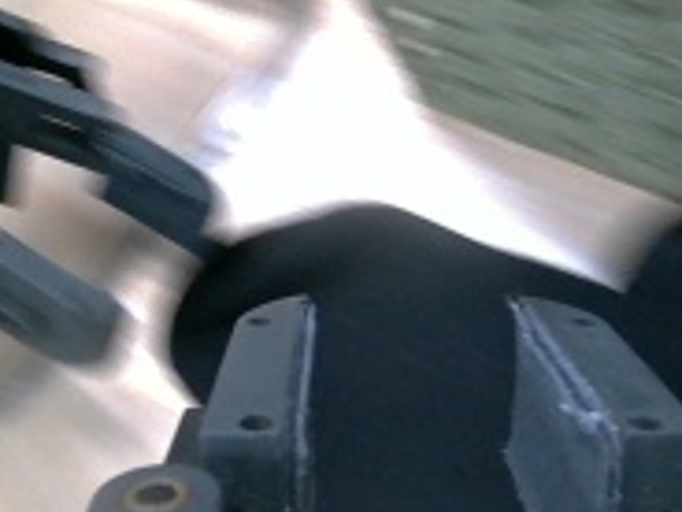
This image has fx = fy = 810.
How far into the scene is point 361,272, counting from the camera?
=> Around 21.9 cm.
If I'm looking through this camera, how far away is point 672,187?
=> The depth is 18.9 cm.
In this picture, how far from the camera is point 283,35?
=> That's 29.9 cm.
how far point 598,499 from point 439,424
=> Roughly 11.7 cm in a straight line.
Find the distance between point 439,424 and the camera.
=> 18.6 cm from the camera.
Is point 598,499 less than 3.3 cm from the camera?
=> No.
